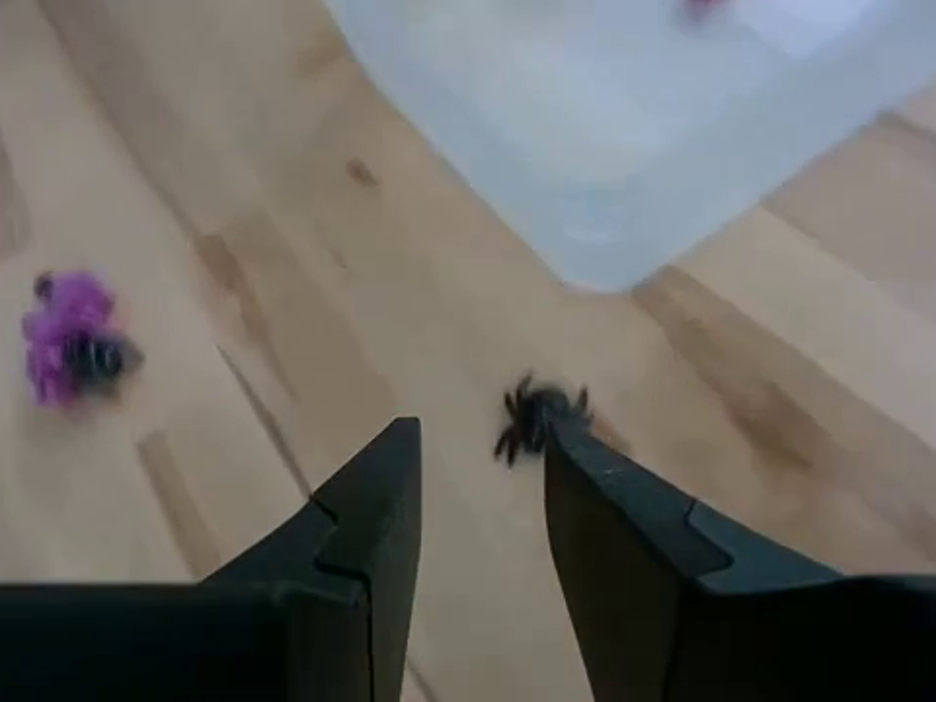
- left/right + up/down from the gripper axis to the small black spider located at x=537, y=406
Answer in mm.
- 21 mm to the right / 27 mm down
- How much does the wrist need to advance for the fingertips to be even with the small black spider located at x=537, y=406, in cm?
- 7.9 cm
